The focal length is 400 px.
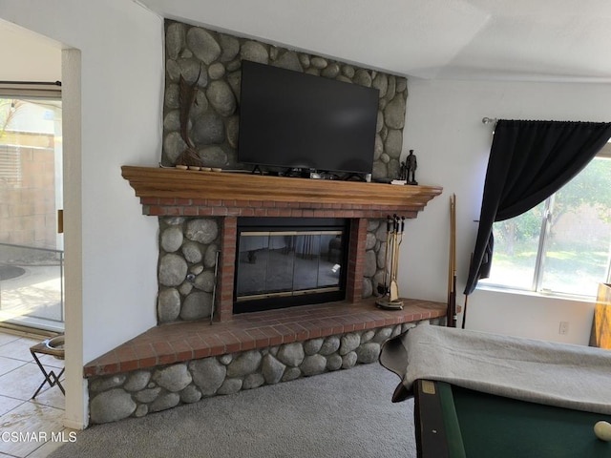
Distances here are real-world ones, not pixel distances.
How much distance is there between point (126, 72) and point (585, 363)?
9.16 feet

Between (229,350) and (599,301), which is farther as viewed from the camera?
(599,301)

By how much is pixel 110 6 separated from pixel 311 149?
5.33 feet

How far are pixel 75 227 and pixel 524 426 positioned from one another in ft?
7.27

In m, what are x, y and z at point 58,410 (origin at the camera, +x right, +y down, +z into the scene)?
(-1.49, 1.10, 2.39)

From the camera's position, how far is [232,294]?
3.02 m

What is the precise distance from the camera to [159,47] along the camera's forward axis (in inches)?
103

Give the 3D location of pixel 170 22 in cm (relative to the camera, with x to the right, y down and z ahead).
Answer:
(-90, -137, 263)

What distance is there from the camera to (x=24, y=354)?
3.06m

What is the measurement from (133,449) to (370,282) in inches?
94.1

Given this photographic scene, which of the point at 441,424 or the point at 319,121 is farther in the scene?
the point at 319,121

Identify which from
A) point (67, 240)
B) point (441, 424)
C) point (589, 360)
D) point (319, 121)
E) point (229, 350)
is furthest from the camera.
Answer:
point (319, 121)

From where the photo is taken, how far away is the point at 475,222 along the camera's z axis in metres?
3.70

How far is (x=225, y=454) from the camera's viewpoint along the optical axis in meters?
2.10

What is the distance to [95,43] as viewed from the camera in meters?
2.11

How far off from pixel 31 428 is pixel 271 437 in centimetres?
134

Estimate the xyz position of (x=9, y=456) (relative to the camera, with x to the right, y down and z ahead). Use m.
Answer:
(-1.50, 1.15, 2.00)

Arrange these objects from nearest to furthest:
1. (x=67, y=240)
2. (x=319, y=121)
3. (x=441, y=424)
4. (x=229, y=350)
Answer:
1. (x=441, y=424)
2. (x=67, y=240)
3. (x=229, y=350)
4. (x=319, y=121)

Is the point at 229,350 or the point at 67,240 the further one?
the point at 229,350

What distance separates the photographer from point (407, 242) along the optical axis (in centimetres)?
386

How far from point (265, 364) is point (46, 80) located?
2801mm

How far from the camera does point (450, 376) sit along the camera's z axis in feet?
4.91

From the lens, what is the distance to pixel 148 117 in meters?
2.57
